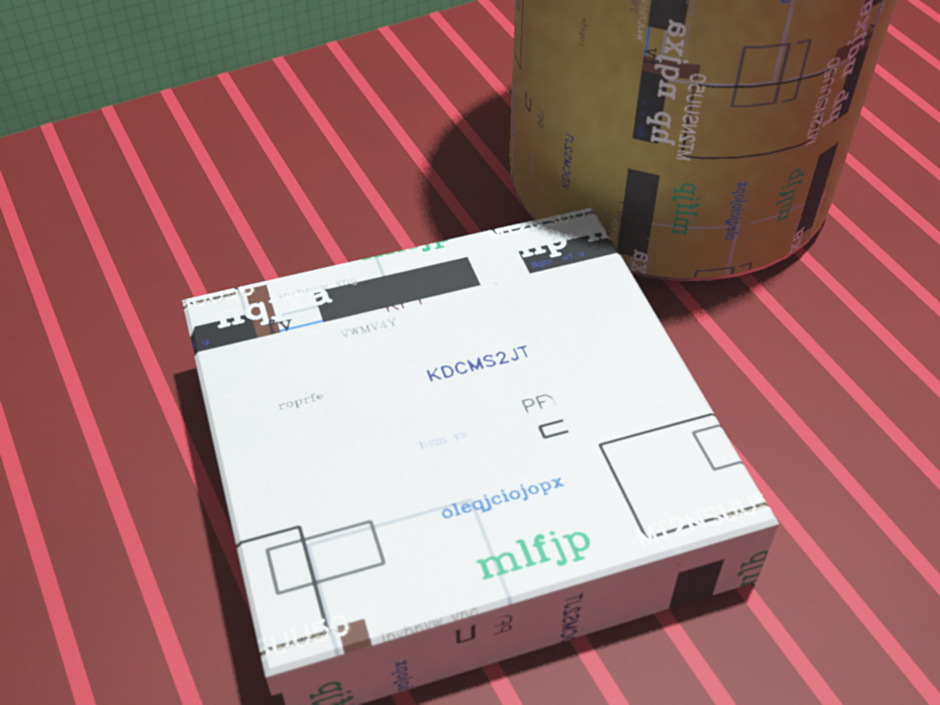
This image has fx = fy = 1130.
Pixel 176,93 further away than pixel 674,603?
yes
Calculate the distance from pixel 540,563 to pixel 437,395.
The Euclidean distance from pixel 540,563 to pixel 437,395 measures 0.04 m.
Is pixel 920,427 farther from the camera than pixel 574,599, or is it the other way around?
Ranking pixel 920,427 and pixel 574,599 by depth, the farther comes out as pixel 920,427.
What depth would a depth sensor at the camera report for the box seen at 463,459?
The camera sees the box seen at 463,459 at a depth of 0.19 m.
